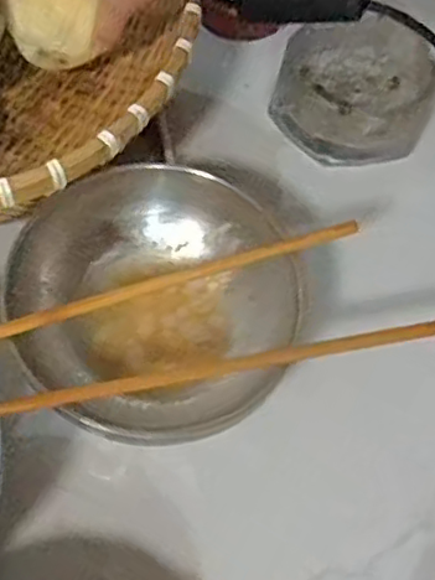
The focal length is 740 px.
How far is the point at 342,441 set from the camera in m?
0.428

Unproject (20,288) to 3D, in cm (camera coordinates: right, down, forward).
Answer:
(-11.4, -0.1, 41.7)

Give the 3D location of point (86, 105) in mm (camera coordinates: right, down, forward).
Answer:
(-93, -130, 510)

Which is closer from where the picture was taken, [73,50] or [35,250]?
[35,250]

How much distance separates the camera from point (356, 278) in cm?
48.8

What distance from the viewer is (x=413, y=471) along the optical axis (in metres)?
0.423

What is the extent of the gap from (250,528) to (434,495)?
0.323 feet

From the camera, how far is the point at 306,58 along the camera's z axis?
20.92 inches

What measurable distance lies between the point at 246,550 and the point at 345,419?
3.52 inches

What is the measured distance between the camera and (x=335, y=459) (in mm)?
426

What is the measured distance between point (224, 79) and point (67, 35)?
0.152 m

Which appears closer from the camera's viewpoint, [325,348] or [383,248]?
[325,348]

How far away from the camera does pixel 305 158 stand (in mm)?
507

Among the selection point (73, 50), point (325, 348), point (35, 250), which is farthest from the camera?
point (73, 50)

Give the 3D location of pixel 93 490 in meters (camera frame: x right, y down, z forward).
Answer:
(-0.068, 0.108, 0.404)

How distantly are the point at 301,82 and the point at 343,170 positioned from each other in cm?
7.3

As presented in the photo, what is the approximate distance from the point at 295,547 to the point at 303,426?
2.47 inches

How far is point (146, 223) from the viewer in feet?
1.447

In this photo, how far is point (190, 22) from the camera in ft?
1.483

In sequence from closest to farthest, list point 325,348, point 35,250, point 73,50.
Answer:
point 325,348
point 35,250
point 73,50

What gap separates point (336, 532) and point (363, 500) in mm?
23

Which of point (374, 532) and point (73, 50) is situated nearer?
point (374, 532)

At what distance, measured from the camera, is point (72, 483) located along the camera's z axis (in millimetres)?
404
